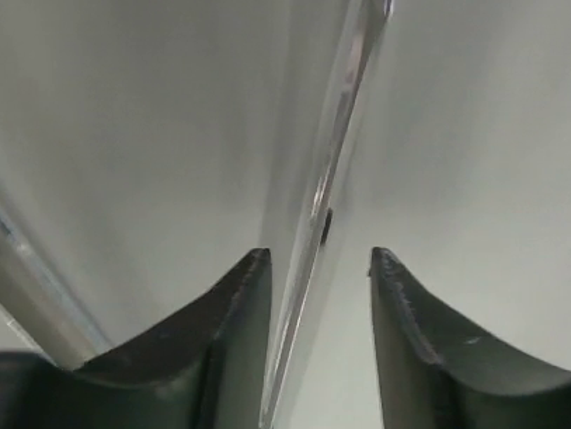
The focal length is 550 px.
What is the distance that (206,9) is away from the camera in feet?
0.434

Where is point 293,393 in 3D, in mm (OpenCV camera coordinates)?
(3, 69, 215)

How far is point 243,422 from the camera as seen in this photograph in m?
0.091

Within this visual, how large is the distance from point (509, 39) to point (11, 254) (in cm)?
16.1

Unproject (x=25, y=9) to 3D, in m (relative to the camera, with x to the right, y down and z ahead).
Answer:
(-0.063, -0.050, 0.134)

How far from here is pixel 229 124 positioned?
15.0 centimetres

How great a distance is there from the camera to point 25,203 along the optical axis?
0.550 ft

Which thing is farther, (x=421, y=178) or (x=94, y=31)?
(x=421, y=178)

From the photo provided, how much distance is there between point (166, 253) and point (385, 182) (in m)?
0.072

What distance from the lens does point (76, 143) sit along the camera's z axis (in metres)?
0.155

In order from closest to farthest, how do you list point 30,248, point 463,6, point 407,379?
1. point 407,379
2. point 463,6
3. point 30,248

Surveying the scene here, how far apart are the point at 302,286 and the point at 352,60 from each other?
0.257ft

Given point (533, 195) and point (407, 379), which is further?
point (533, 195)

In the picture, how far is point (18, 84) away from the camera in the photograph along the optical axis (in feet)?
0.478

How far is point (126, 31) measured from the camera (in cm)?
13.7

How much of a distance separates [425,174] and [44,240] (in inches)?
4.69

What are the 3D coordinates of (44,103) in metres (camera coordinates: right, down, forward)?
(-0.064, -0.030, 0.148)

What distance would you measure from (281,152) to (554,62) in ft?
0.251

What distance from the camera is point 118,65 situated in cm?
14.2

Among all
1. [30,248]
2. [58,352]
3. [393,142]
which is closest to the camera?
[393,142]

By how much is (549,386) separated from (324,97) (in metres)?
0.117

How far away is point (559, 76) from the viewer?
0.454 feet

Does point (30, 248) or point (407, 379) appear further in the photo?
point (30, 248)
